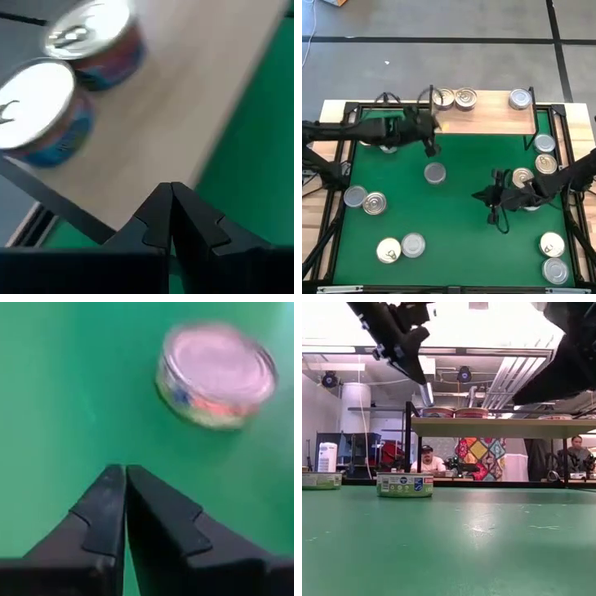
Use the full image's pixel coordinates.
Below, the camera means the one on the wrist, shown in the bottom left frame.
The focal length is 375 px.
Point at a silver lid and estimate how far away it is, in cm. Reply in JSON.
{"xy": [216, 373], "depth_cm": 27.5}
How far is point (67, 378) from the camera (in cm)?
29.6
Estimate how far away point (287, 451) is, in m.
0.278
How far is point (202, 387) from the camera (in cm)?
26.2
